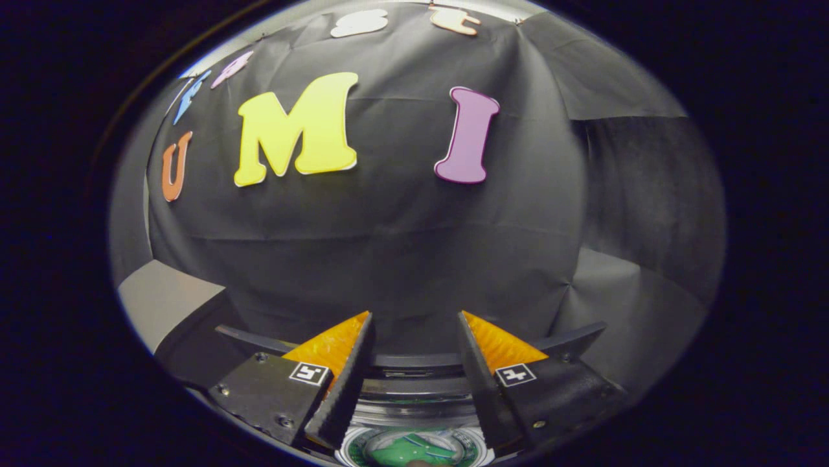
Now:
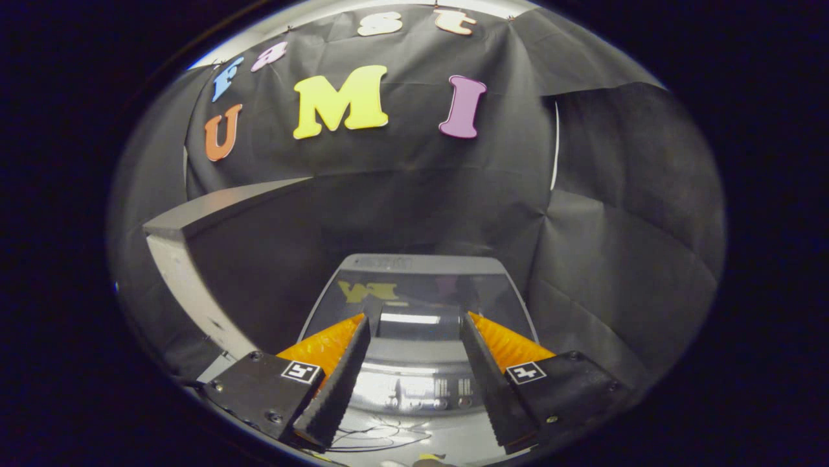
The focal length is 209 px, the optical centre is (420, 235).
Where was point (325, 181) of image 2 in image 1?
[278, 247]
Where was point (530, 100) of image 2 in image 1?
[557, 126]
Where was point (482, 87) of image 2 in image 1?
[494, 105]
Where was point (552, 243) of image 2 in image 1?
[573, 314]
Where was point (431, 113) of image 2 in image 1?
[421, 147]
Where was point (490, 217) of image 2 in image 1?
[500, 289]
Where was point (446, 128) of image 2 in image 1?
[444, 168]
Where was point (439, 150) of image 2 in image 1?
[434, 202]
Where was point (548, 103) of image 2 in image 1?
[580, 131]
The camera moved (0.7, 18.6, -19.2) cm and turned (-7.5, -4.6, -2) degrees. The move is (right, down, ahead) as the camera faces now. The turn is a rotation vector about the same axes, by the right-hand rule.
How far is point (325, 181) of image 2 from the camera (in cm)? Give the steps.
In image 1: (278, 247)
Lens distortion: too large to triangulate
Estimated depth ~ 68.0 cm
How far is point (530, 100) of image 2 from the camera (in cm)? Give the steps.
In image 1: (557, 126)
Lens distortion: too large to triangulate
Estimated depth ~ 51.1 cm
